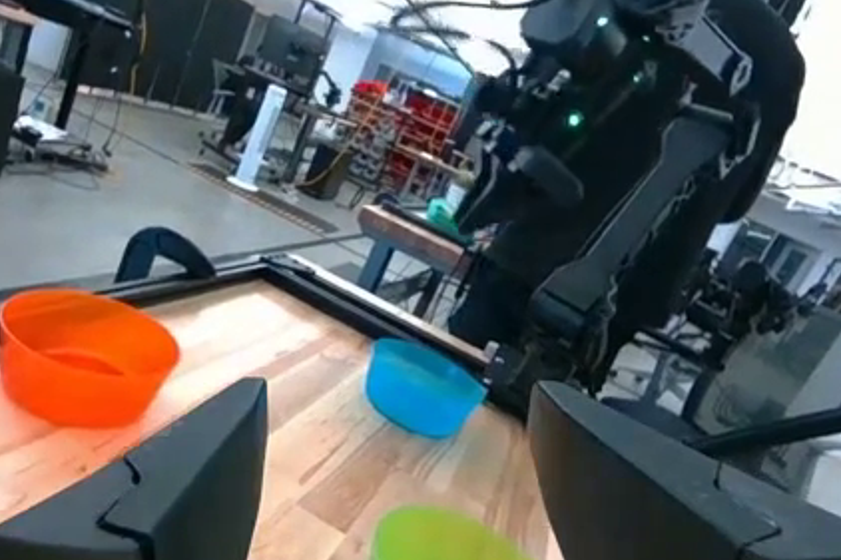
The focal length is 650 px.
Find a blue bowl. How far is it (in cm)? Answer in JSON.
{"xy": [423, 393], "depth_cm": 60.8}
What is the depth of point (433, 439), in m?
0.614
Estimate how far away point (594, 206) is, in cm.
60.3
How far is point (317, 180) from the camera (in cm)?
538.4
